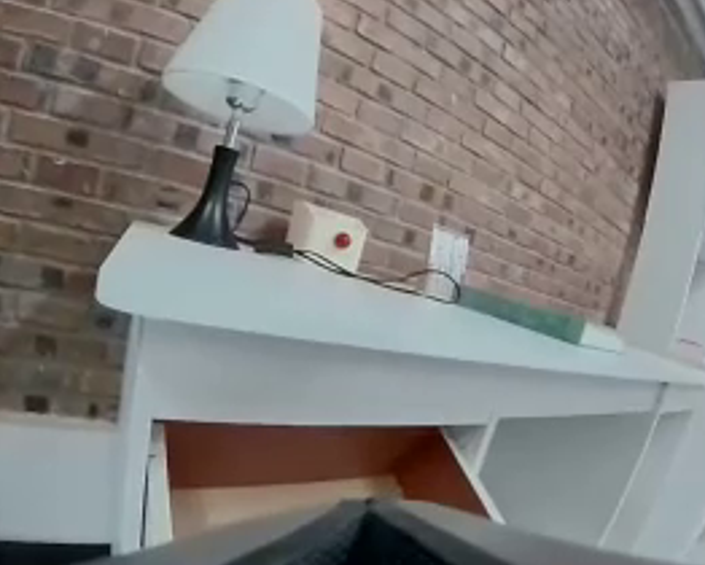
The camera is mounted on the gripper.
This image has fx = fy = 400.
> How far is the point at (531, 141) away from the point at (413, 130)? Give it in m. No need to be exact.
0.43 m
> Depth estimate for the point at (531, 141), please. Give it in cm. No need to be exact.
108 cm
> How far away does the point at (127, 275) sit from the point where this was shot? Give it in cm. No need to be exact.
18 cm
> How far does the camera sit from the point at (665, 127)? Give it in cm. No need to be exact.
137 cm
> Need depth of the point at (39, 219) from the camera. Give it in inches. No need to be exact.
22 in
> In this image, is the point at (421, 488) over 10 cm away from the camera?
yes
